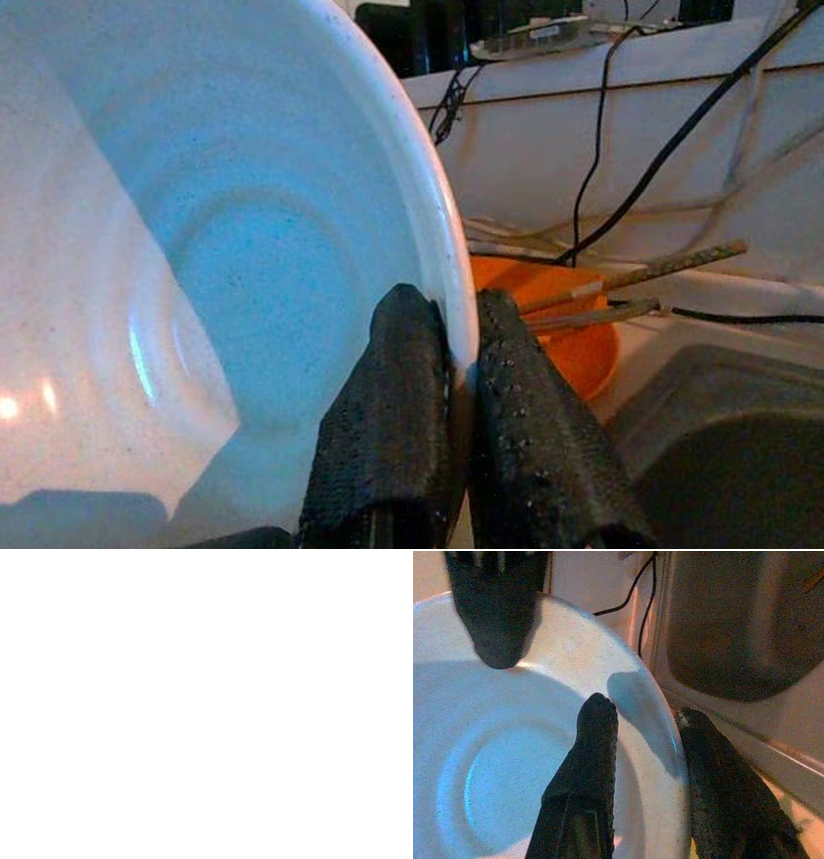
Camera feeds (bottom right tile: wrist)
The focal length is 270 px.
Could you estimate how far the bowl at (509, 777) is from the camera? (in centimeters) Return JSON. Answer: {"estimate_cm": 14.1}
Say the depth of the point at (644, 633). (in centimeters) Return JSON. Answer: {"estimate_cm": 51.4}
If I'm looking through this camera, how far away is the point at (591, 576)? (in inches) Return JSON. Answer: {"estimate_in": 19.2}
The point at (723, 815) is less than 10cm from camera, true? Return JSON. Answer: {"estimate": true}
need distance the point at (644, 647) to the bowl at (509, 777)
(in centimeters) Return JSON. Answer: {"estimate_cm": 42.1}
